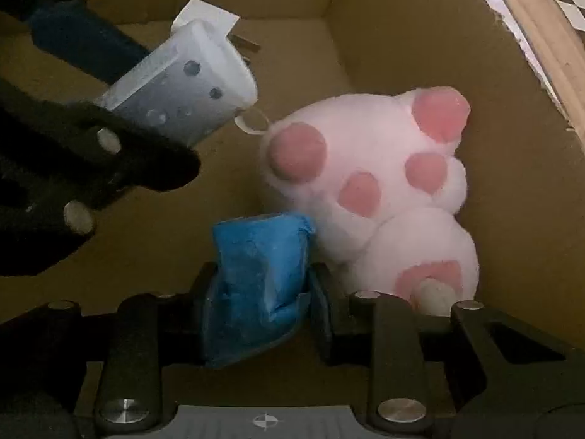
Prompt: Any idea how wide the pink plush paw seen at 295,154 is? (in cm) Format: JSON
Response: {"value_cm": 2.1}

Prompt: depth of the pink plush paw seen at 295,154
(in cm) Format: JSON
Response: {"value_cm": 15.8}

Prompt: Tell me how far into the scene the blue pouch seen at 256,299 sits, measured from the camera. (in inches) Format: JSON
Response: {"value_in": 5.0}

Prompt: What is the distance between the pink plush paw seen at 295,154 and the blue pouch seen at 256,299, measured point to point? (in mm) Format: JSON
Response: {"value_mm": 53}

